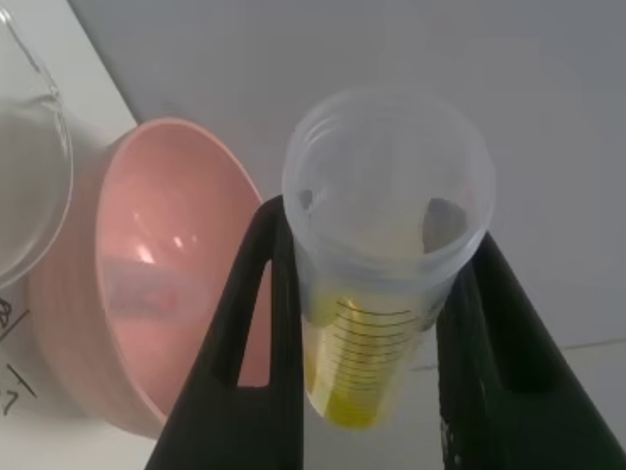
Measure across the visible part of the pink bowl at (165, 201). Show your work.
True size ≈ 13.5 cm
Opposite edges: (73, 397), (205, 132)
Size in pixels = √((205 − 73)² + (397 − 132)²) = 296 px
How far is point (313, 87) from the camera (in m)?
0.32
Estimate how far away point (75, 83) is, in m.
0.30
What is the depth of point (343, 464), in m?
0.52
